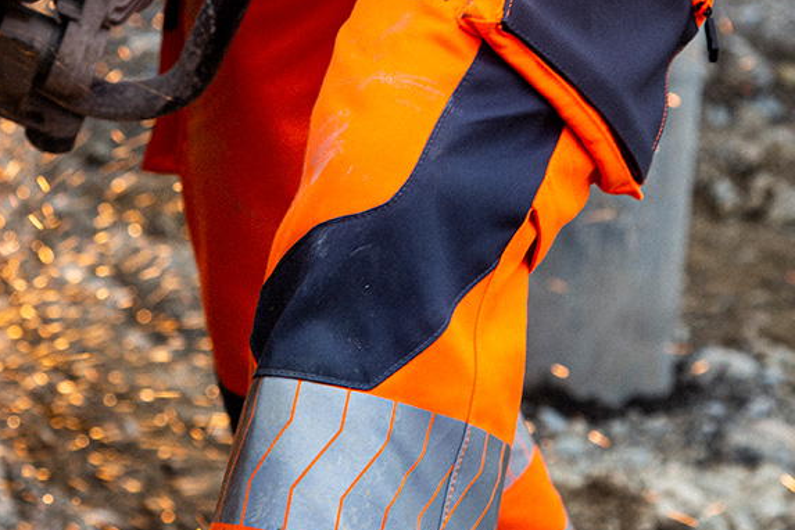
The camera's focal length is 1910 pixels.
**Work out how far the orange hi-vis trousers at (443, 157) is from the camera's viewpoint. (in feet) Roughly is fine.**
4 ft

